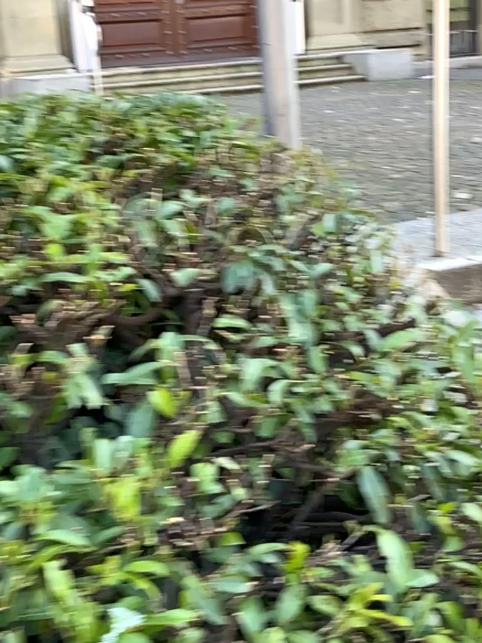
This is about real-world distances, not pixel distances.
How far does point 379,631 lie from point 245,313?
74 centimetres

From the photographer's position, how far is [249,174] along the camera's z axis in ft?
6.81

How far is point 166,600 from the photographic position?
1.23 metres

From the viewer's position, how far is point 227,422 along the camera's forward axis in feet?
4.89

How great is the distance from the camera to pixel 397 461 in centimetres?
150

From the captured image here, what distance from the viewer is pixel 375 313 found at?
177cm

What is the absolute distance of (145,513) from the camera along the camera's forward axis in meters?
1.32

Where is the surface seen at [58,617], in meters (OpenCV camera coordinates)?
(-0.23, 0.37, 1.20)

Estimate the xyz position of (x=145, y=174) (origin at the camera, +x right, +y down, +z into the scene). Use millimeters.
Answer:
(-217, -331, 2059)

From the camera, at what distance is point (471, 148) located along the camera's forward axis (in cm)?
477

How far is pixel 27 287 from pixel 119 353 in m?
0.22

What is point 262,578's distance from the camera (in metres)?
1.25

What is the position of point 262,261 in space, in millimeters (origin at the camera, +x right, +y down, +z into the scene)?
(42, -119, 1823)

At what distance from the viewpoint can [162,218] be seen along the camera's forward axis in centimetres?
188
